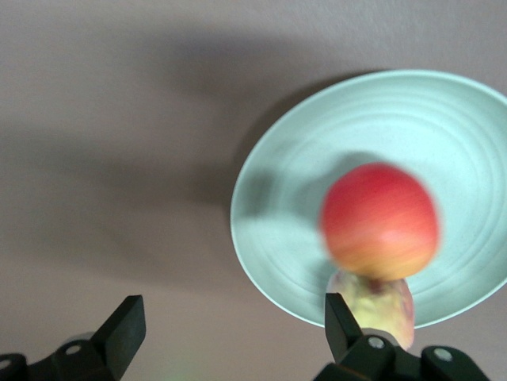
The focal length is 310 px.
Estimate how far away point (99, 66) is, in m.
0.217
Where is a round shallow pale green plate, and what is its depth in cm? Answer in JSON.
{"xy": [436, 125], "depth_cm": 20.6}
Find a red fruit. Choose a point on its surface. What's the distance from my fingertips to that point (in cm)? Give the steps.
Where the fingertips would meet: at (235, 303), depth ~ 16.4 cm
Red fruit: at (379, 222), depth ~ 18.2 cm
Ahead = object depth - fingertip depth = 18.2 - 16.4 = 1.8 cm
Right of the fingertips ~ 8.4 cm
Down from the fingertips ~ -4.1 cm
Total distance = sqrt(ahead**2 + right**2 + down**2) = sqrt(1.8**2 + 8.4**2 + (-4.1)**2) = 9.5 cm
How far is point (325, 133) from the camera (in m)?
0.217
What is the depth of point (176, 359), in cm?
35.8
